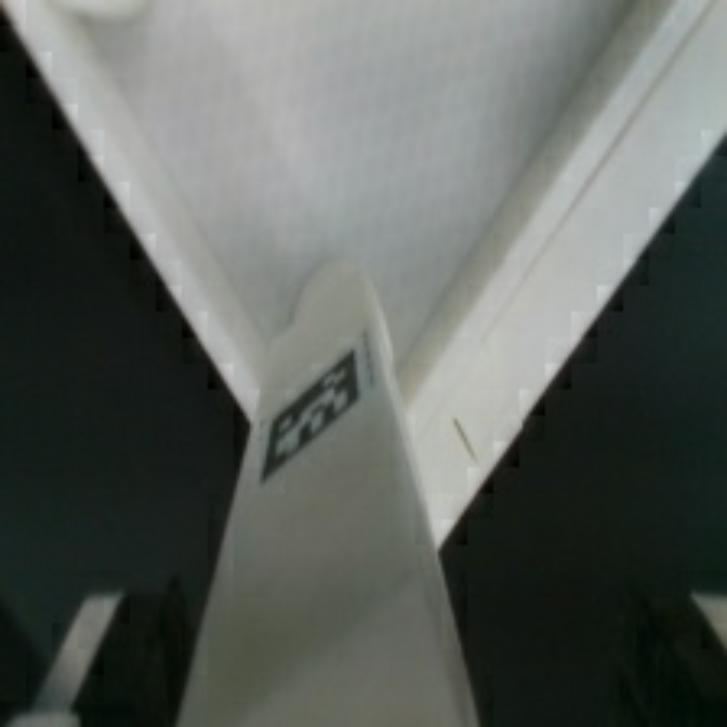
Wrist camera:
The distance between the lens and point (316, 118) is seventeen centimetres.
Point (215, 254) and point (543, 498) sit about thirteen centimetres from each other.
Point (689, 254) has a depth from the camera of nineteen centimetres.
Relative to the camera, point (449, 283) sits at a depth of eighteen centimetres.
